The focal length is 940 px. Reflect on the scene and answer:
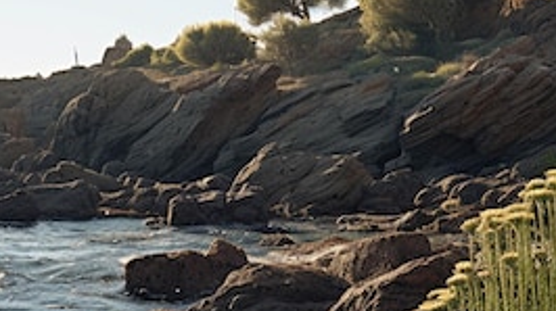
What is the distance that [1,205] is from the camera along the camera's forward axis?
1181 inches

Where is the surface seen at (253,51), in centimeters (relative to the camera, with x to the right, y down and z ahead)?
(-155, -671, 6017)

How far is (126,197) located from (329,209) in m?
8.56

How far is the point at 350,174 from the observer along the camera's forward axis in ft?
96.6

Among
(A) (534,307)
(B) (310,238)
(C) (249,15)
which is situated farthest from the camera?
(C) (249,15)

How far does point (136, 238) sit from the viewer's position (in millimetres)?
24318

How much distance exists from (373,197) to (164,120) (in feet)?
53.9

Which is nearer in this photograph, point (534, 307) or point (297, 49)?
point (534, 307)

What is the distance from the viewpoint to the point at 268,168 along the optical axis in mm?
31056

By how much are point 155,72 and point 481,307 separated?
191ft

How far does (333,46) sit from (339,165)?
26.2 m

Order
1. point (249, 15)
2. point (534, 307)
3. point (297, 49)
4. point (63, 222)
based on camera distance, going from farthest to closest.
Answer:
point (249, 15) → point (297, 49) → point (63, 222) → point (534, 307)

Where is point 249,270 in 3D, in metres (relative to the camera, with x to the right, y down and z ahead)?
(-0.39, 1.60, 13.09)

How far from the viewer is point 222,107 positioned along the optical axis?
40.6 metres

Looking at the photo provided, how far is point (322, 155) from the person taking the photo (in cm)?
3340

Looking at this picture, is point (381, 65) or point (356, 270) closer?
point (356, 270)

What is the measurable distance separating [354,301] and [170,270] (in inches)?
234

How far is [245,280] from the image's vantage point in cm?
1282

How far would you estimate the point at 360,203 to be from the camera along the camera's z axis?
29.1 metres

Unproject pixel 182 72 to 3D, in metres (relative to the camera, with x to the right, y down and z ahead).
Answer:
(-6.23, -5.47, 61.31)

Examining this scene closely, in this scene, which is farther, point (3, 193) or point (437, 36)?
point (437, 36)

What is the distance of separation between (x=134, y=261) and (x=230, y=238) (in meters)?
7.83

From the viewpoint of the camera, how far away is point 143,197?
3262cm
